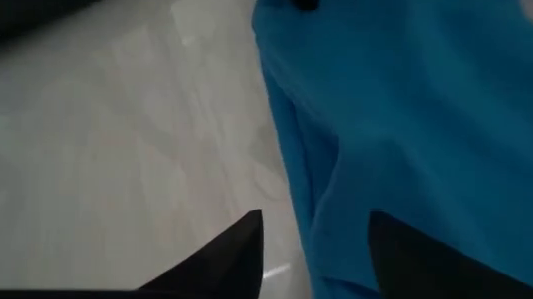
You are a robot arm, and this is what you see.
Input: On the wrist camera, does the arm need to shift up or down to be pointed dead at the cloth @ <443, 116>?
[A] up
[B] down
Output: [A] up
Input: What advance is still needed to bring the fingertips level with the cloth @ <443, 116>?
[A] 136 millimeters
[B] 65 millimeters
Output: [B] 65 millimeters
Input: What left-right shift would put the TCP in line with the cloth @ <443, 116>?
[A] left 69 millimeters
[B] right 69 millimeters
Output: [B] right 69 millimeters
